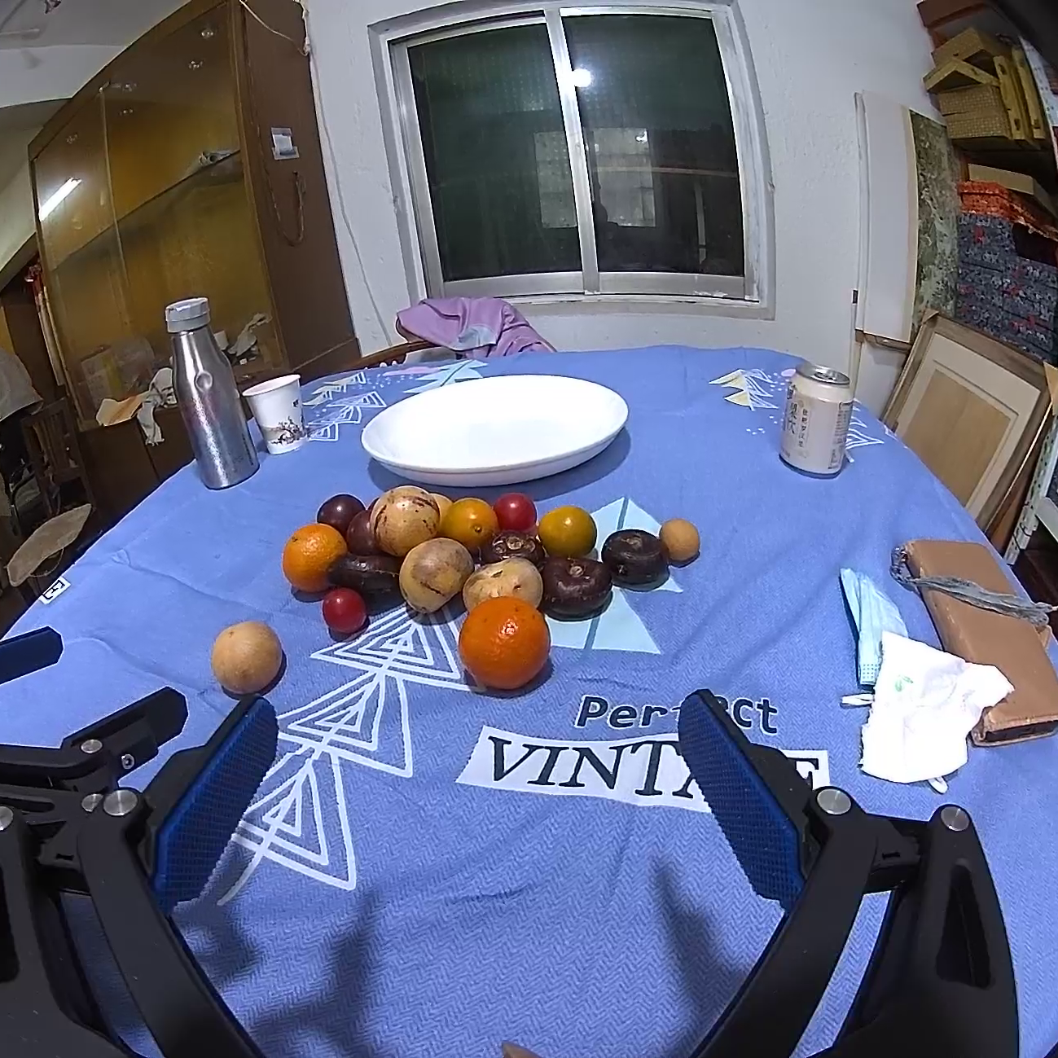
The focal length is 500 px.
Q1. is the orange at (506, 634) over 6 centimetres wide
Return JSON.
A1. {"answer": false}

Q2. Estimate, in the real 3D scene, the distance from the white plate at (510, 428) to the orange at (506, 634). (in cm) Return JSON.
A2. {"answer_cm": 33.0}

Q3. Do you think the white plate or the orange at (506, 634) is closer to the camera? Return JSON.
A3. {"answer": "orange"}

